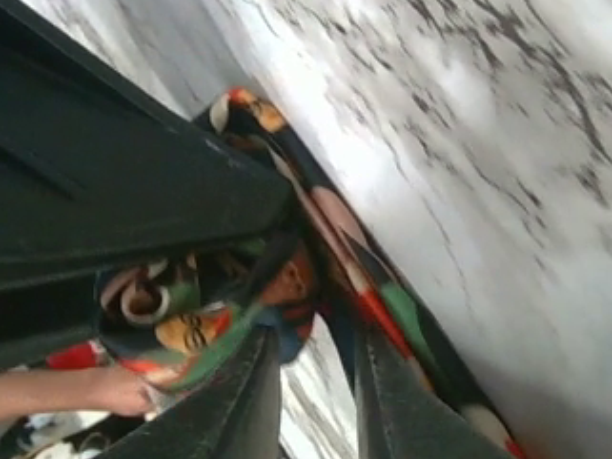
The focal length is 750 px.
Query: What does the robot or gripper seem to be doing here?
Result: Handling patterned fabric
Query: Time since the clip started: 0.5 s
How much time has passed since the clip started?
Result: 0.5 s
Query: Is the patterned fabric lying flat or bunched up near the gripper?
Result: The fabric is bunched and folded near the gripper.
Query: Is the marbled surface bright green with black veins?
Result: No, it's mostly white with dark veins
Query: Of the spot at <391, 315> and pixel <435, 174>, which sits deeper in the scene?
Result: spot at <391, 315>
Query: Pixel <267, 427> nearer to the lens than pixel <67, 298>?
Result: yes
